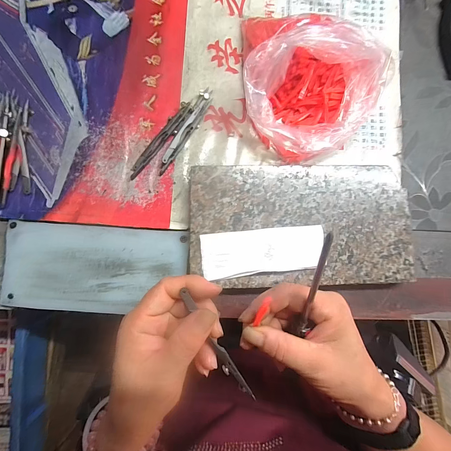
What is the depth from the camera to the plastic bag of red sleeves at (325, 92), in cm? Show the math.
Opposite edges: (243, 75), (387, 75)
True size parallel to the image plane ≈ 16.0 cm
Size in the image = 387 − 243 = 144 px
Focal length ≈ 240 px
Depth = focal length × true size / size in the image = 240 × 16.0 / 144 = 26.7 cm
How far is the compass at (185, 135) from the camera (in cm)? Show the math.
Opposite edges: (208, 89), (160, 176)
True size parallel to the image plane ≈ 11.8 cm
Size in the image = √((208 − 160)² + (176 − 89)²) = 99 px
Depth = focal length × true size / size in the image = 240 × 11.8 / 99 = 28.6 cm
